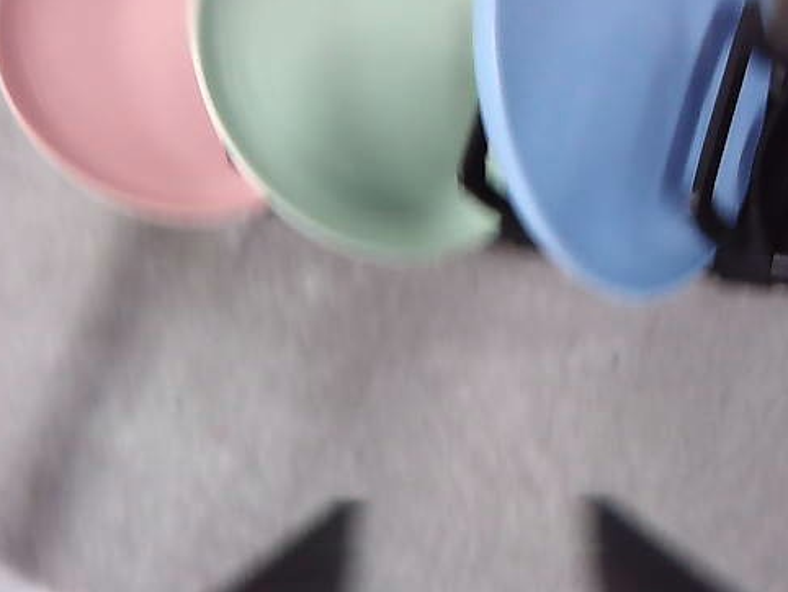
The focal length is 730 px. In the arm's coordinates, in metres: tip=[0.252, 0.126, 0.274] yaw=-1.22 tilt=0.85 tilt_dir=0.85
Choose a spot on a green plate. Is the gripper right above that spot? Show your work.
Green plate: pixel (339, 102)
Where the gripper would land: (735, 583)
Offset right in the picture ≈ -0.150 m
Offset up in the picture ≈ 0.233 m
Picture right, in the arm's axes = (cos(yaw), sin(yaw)) = (cos(-1.22), sin(-1.22)) = (0.344, -0.939)
Picture up, in the arm's axes = (-sin(yaw), cos(yaw)) = (0.939, 0.344)
Move = offset right × picture right + offset up × picture up = -0.150 × (0.344, -0.939) + 0.233 × (0.939, 0.344) = (0.167, 0.221) m
New position = tip + move = (0.252, 0.126) + (0.167, 0.221) = (0.419, 0.347) m
Length of the move = √(0.167² + 0.221²) = 0.277 m
Lined up (within 0.02 m)? 0.277 ≥ 0.02, so no
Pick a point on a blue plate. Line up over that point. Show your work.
Blue plate: pixel (610, 112)
Where the gripper would land: (735, 583)
Offset right in the picture ≈ -0.011 m
Offset up in the picture ≈ 0.184 m
Picture right, in the arm's axes = (cos(yaw), sin(yaw)) = (cos(-1.22), sin(-1.22)) = (0.344, -0.939)
Picture up, in the arm's axes = (-sin(yaw), cos(yaw)) = (0.939, 0.344)
Move = offset right × picture right + offset up × picture up = -0.011 × (0.344, -0.939) + 0.184 × (0.939, 0.344) = (0.169, 0.074) m
New position = tip + move = (0.252, 0.126) + (0.169, 0.074) = (0.421, 0.200) m
Length of the move = √(0.169² + 0.074²) = 0.184 m
Lined up to begin with (within 0.02 m)? 0.184 ≥ 0.02, so no
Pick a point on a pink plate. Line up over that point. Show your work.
Pink plate: pixel (89, 94)
Where the gripper would land: (735, 583)
Offset right in the picture ≈ -0.320 m
Offset up in the picture ≈ 0.280 m
Picture right, in the arm's axes = (cos(yaw), sin(yaw)) = (cos(-1.22), sin(-1.22)) = (0.344, -0.939)
Picture up, in the arm's axes = (-sin(yaw), cos(yaw)) = (0.939, 0.344)
Move = offset right × picture right + offset up × picture up = -0.320 × (0.344, -0.939) + 0.280 × (0.939, 0.344) = (0.153, 0.397) m
New position = tip + move = (0.252, 0.126) + (0.153, 0.397) = (0.405, 0.523) m
Length of the move = √(0.153² + 0.397²) = 0.425 m
Lined up to begin with (within 0.02 m)? 0.425 ≥ 0.02, so no
